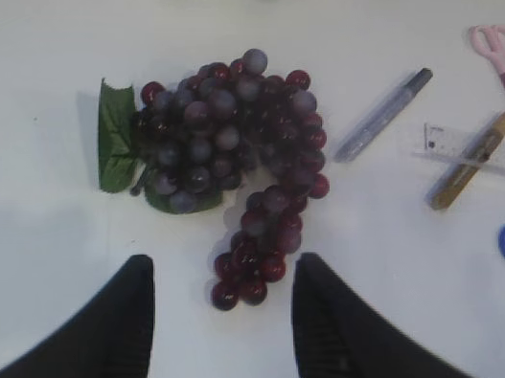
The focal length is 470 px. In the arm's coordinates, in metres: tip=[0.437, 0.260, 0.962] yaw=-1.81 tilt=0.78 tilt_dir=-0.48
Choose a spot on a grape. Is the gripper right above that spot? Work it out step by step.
Grape: pixel (235, 159)
Where the gripper would land: (148, 324)
Gap right in the picture ≈ 0.051 m
Gap up in the picture ≈ 0.108 m
Picture right, in the arm's axes = (cos(yaw), sin(yaw)) = (cos(-1.81), sin(-1.81)) = (-0.237, -0.972)
Picture up, in the arm's axes = (-sin(yaw), cos(yaw)) = (0.972, -0.237)
Move = gap right × picture right + gap up × picture up = 0.051 × (-0.237, -0.972) + 0.108 × (0.972, -0.237) = (0.093, -0.075) m
Target = tip + move = (0.437, 0.260) + (0.093, -0.075) = (0.530, 0.185) m
Length of the move = √(0.093² + (-0.075)²) = 0.119 m
Lined up (within 0.02 m)? 0.119 ≥ 0.02, so no
